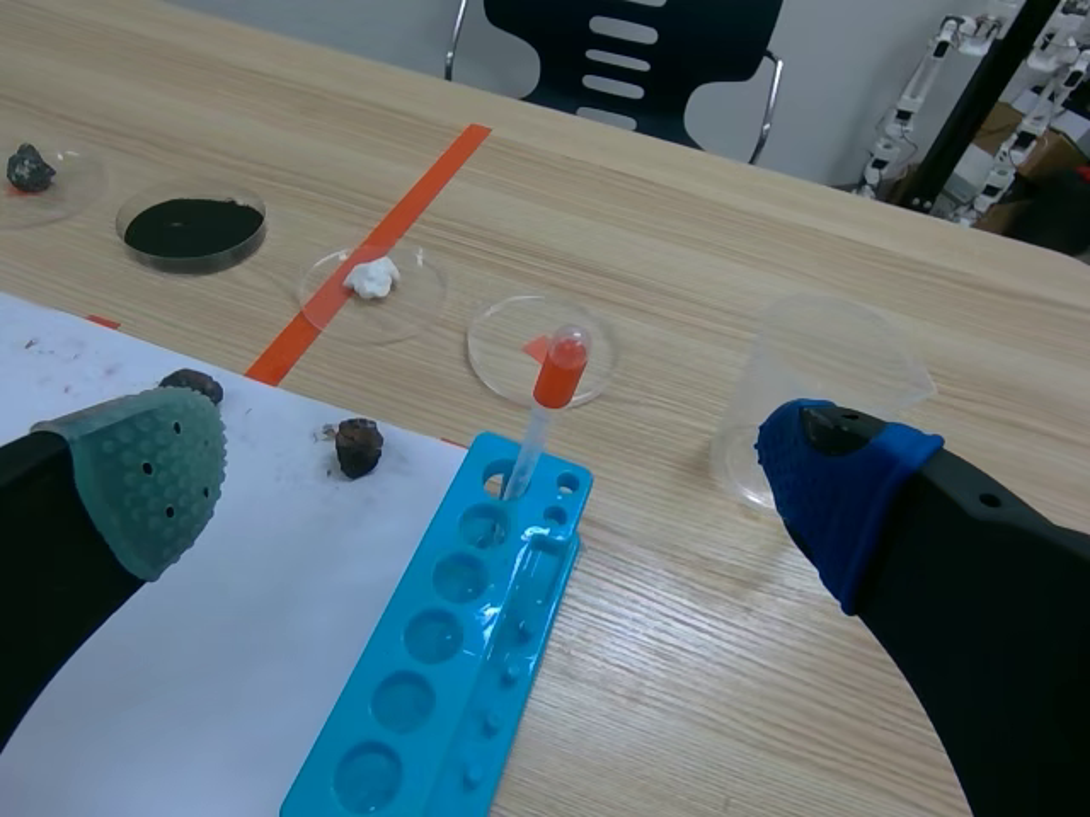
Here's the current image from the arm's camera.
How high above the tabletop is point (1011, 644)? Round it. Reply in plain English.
Relative to the tabletop, the height of point (1011, 644) is 0.23 m.
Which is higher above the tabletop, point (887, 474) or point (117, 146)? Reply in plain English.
The one that's higher is point (887, 474).
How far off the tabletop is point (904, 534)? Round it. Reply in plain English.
Measured up from the tabletop, point (904, 534) is at 0.23 m.
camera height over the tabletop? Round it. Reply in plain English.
The lens's height over the tabletop is 0.29 m.
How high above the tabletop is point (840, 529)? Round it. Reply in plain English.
Point (840, 529) is 0.22 m above the tabletop.
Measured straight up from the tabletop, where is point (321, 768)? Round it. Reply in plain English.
Relative to the tabletop, the height of point (321, 768) is 0.07 m.
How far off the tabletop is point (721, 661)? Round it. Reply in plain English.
Measured up from the tabletop, point (721, 661) is at 0.00 m.
